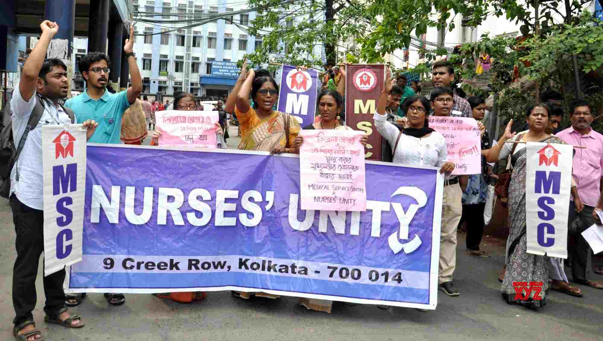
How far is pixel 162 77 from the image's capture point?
6719cm

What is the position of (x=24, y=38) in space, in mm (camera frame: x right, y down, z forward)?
(-13935, -6661, 30000)

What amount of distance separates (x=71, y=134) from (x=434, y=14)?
620cm

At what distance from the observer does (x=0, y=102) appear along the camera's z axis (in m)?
17.1

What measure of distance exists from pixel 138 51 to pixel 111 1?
4758 cm

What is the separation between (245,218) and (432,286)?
5.32ft

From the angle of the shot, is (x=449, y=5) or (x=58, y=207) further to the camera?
(x=449, y=5)

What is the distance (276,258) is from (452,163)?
1.74m

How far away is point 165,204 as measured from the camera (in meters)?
4.77

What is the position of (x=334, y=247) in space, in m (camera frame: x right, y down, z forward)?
(0.27, 0.63, 4.87)

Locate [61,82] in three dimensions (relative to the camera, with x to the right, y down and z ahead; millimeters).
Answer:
(-1662, -613, 4137)

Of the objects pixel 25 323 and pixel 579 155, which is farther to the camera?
pixel 579 155

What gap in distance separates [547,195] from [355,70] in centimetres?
226

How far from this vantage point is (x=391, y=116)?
7008mm

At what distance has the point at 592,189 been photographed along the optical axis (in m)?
6.20

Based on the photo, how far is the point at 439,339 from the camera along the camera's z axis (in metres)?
4.48

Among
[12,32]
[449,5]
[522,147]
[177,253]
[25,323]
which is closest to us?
[25,323]

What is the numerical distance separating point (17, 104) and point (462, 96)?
245 inches

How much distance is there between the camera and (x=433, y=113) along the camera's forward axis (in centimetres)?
621

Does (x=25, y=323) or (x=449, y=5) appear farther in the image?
(x=449, y=5)

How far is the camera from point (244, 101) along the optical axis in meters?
4.95

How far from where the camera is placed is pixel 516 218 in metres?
5.59

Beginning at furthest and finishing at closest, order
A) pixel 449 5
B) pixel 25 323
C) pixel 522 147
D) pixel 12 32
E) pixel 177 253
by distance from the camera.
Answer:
pixel 12 32
pixel 449 5
pixel 522 147
pixel 177 253
pixel 25 323
